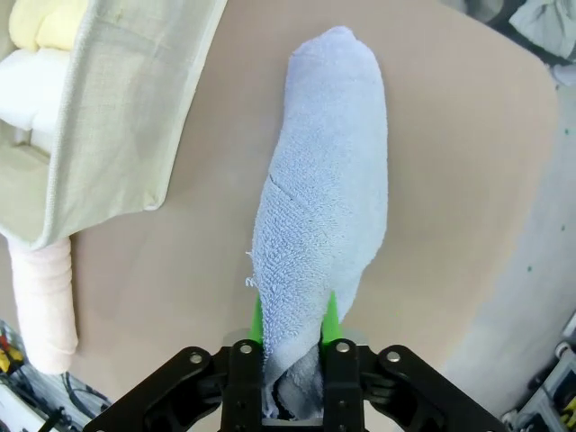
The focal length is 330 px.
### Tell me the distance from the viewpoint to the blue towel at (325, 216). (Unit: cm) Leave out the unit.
13.9

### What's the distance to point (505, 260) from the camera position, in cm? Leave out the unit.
26.3

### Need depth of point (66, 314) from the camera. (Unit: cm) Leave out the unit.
32.4

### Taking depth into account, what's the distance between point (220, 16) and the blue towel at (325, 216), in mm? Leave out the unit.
218

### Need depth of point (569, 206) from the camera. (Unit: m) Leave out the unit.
1.049

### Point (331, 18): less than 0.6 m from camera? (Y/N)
Y

